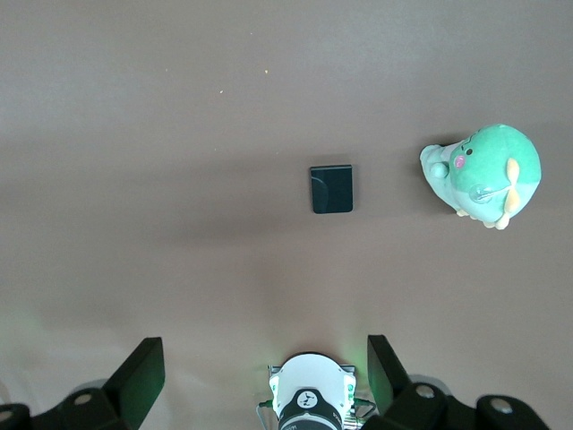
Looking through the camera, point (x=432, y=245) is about 63.6 cm away.
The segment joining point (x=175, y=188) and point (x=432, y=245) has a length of 48.7 cm.
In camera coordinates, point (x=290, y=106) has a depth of 57.8 cm.
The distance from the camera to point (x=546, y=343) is 68.0 cm.
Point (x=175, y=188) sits 64.6 cm from the camera.
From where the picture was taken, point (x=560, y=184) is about 57.6 cm away.
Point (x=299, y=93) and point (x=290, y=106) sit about 2.5 cm from each other.
